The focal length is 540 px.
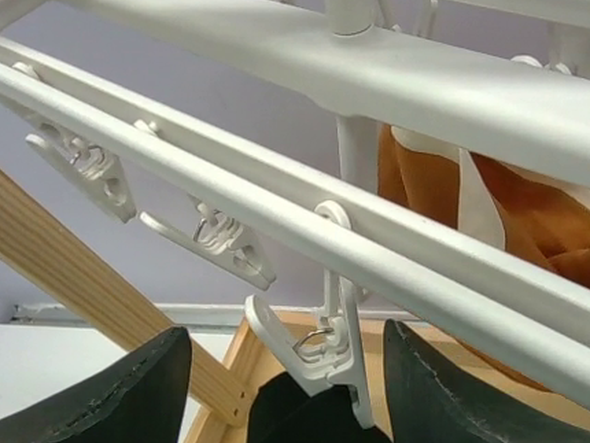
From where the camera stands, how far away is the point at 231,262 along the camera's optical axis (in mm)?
181

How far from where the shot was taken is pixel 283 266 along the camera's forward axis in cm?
65.7

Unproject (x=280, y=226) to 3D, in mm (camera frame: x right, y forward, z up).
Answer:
(-3, 130, -1)

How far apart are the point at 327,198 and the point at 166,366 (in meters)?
0.054

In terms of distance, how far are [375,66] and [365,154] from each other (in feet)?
0.087

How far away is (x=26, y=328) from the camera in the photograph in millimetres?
906

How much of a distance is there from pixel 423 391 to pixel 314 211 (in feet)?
0.168

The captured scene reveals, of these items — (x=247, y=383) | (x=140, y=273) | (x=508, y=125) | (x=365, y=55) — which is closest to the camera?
(x=508, y=125)

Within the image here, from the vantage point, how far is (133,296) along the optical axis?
0.476 metres

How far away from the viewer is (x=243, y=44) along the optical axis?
0.577ft

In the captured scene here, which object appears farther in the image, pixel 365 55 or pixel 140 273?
pixel 140 273

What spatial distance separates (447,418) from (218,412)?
54.8cm

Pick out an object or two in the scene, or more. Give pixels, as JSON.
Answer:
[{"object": "clip peg", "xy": [323, 344]}]

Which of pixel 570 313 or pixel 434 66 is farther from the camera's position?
pixel 434 66

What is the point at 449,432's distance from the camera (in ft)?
0.260

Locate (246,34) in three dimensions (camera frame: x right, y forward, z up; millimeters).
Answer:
(-15, 175, 58)

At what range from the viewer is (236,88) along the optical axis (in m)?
0.475

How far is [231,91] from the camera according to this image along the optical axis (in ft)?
1.573
